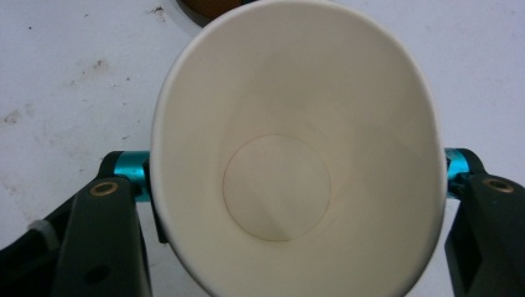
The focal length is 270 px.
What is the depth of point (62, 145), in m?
0.138
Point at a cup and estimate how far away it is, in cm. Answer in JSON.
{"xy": [297, 154], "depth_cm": 12.1}
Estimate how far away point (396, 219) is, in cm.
7.8
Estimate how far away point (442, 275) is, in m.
0.128
